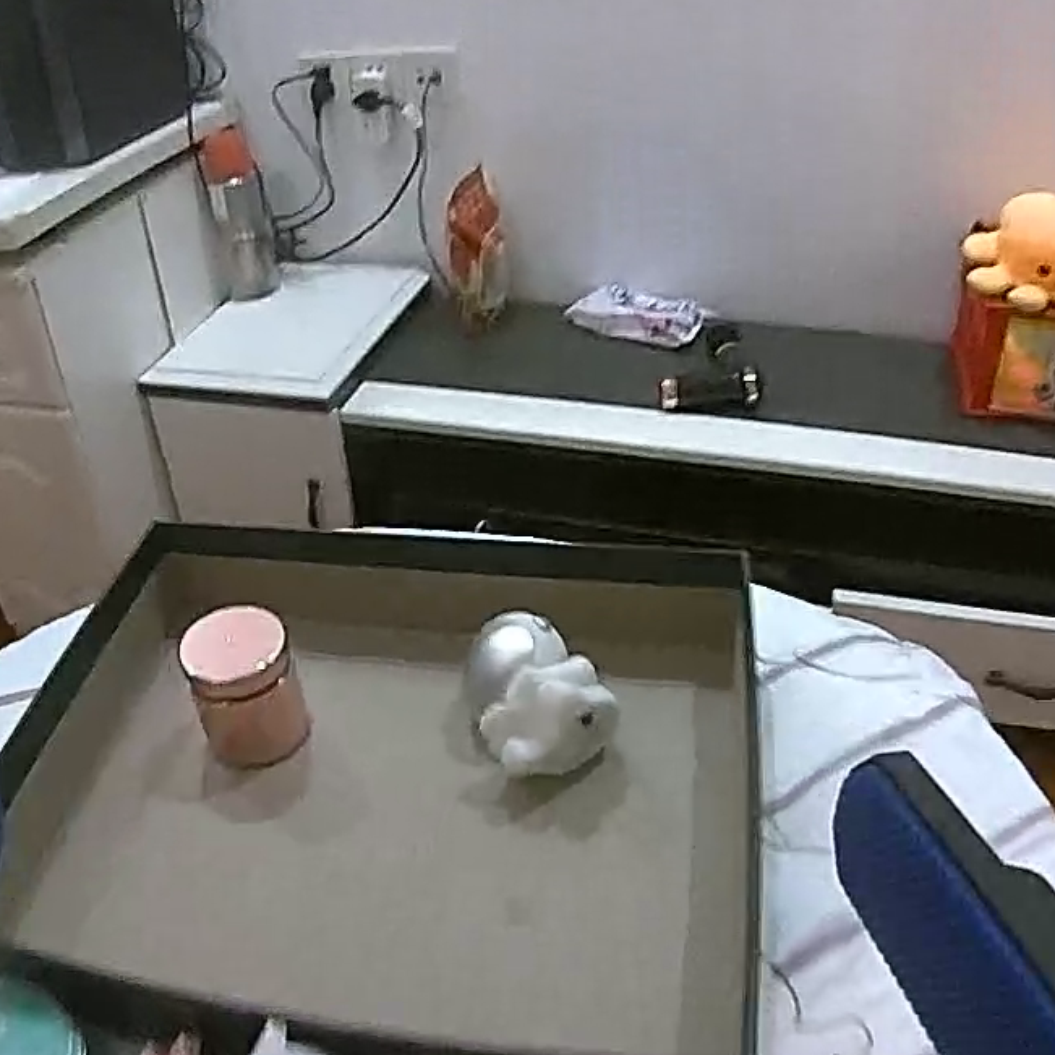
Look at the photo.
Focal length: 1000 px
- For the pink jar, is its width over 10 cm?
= no
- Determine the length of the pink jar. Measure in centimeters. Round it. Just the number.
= 7
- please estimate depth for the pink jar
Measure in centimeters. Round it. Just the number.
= 39
